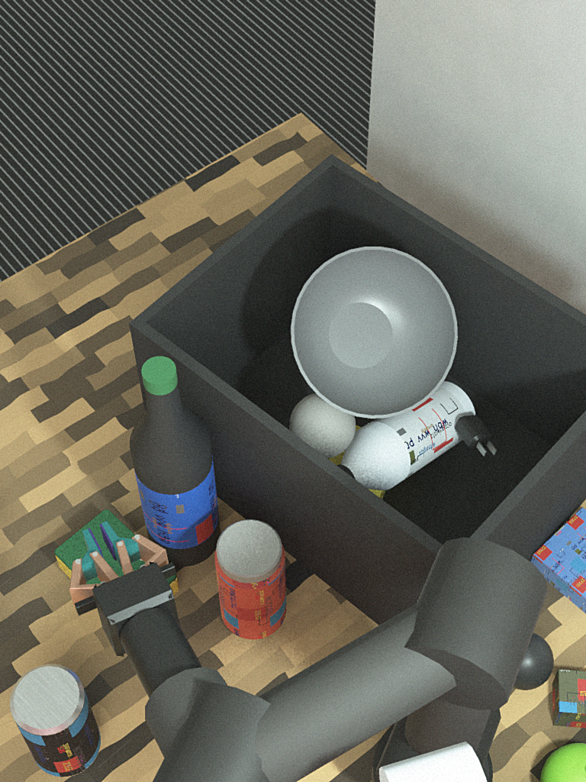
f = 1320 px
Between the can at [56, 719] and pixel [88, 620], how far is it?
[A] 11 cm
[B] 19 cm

[B]

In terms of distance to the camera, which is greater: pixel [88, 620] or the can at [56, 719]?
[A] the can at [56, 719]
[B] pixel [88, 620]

[B]

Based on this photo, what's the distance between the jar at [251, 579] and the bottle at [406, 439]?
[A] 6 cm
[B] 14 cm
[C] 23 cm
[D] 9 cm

[C]

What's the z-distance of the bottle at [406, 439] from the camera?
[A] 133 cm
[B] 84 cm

[A]

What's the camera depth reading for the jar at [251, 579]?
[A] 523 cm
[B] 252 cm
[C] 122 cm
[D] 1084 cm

[C]

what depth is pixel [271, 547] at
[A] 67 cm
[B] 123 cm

[B]

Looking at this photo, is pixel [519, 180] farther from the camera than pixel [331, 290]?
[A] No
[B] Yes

[B]

